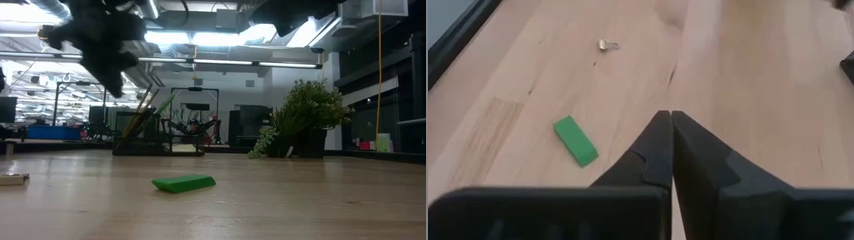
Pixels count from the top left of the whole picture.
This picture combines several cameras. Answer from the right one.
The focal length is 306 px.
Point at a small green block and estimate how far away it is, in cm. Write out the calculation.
Pixel: (574, 140)
Endpoints: (560, 119), (591, 162)
Apparent span = √((591 - 560)² + (162 - 119)²) = 53 px
Real span ≈ 5.1 cm
Distance from the camera = focal length × real span / apparent span = 306 × 5.1 / 53 = 29.4 cm
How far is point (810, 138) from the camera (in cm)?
32.0
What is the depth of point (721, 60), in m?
0.372
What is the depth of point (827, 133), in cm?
32.6
